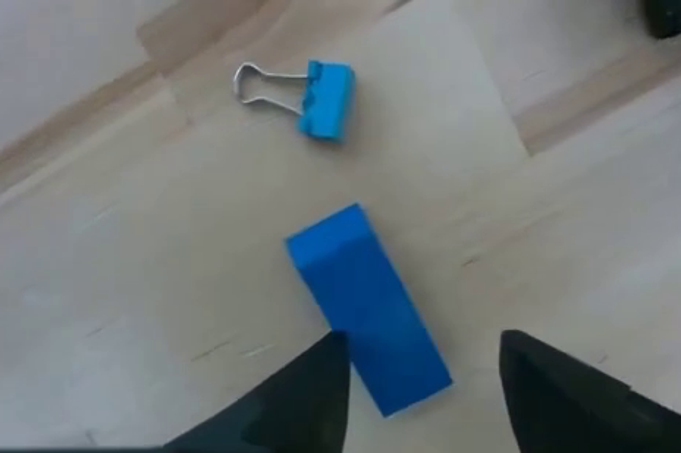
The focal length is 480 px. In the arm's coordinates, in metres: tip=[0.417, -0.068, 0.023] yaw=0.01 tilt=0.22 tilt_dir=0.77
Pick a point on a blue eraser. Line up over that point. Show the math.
Blue eraser: pixel (367, 307)
Going straight down, the gripper lands at: (426, 351)
Offset right in the picture: about -0.014 m
Offset up in the picture: about 0.012 m
Picture right, in the arm's axes = (cos(yaw), sin(yaw)) = (cos(0.01), sin(0.01)) = (1.000, 0.010)
Picture up, in the arm's axes = (-sin(yaw), cos(yaw)) = (-0.010, 1.000)
Move = offset right * picture right + offset up * picture up = -0.014 * (1.000, 0.010) + 0.012 * (-0.010, 1.000) = (-0.014, 0.012) m
Target = tip + move = (0.417, -0.068) + (-0.014, 0.012) = (0.403, -0.056) m
Distance to move = sqrt((-0.014)^2 + 0.012^2) = 0.018 m
Lined up already (within 0.02 m)? 0.018 < 0.02, so yes
